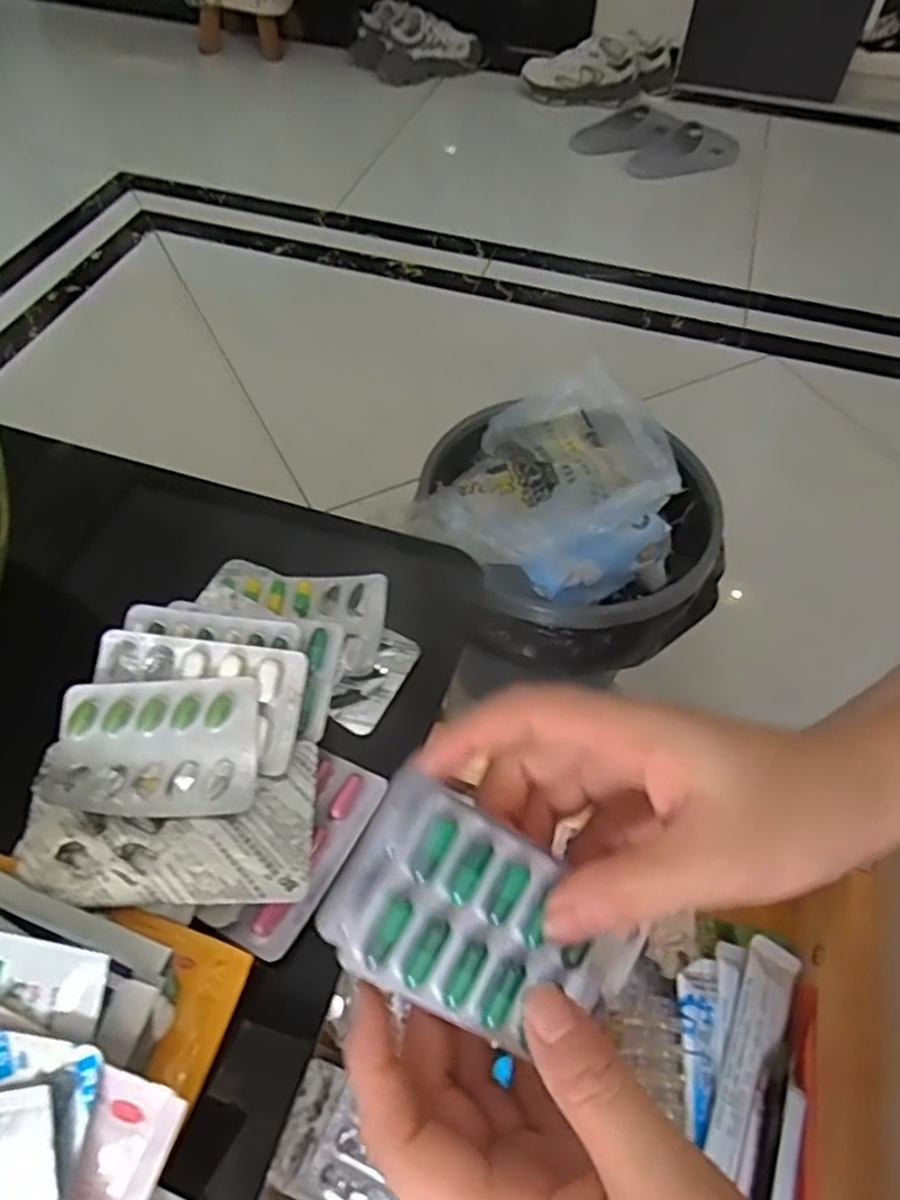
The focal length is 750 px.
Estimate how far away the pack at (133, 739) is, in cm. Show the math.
Opposite edges: (46, 754), (258, 747)
True span ≈ 8.5 cm
Span in pixels = √((258 - 46)² + (754 - 747)²) = 212 px
Distance = focal length × true span / span in pixels = 750 × 8.5 / 212 = 30.1 cm
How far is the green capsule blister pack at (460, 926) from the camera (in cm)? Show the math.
Opposite edges: (353, 851), (616, 997)
True span ≈ 9.2 cm
Span in pixels = √((616 - 353)² + (997 - 851)²) = 301 px
Distance = focal length × true span / span in pixels = 750 × 9.2 / 301 = 22.9 cm
